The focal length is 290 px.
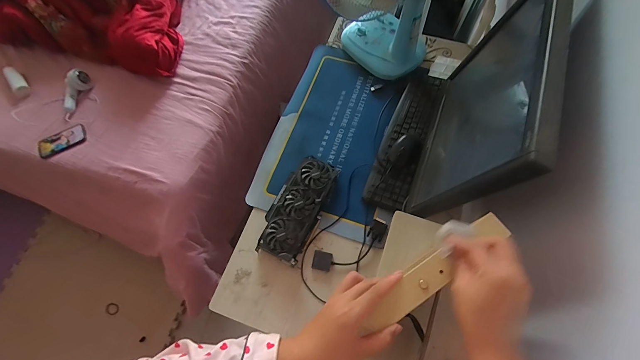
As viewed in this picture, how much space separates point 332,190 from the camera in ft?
2.62

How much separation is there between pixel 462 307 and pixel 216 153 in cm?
103.4

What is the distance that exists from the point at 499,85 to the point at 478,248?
73.1cm

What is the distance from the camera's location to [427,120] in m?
0.84

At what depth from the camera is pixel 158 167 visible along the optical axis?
108.5 cm

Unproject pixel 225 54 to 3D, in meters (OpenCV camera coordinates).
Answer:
(-0.395, -0.524, 1.226)

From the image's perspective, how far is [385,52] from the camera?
0.93 metres

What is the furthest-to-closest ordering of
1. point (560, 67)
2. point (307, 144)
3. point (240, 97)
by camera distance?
point (240, 97), point (307, 144), point (560, 67)

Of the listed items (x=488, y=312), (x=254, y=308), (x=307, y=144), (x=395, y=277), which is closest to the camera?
(x=488, y=312)

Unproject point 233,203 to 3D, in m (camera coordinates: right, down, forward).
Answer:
(-0.393, 0.107, 1.336)

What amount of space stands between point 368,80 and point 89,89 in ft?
3.66

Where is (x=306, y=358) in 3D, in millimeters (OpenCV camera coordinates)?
(-14, 196, 322)

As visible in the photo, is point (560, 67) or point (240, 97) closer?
point (560, 67)

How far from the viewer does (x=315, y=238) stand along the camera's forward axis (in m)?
0.75

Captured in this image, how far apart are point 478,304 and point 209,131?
1.03 meters

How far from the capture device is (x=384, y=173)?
792mm

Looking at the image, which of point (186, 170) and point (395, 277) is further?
point (186, 170)

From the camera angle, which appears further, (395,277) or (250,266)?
(250,266)

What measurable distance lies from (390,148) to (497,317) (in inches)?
21.82

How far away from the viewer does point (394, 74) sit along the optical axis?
92.9 cm

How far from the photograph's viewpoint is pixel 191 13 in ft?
4.44

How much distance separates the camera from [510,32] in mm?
801

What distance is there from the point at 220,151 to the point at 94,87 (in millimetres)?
565
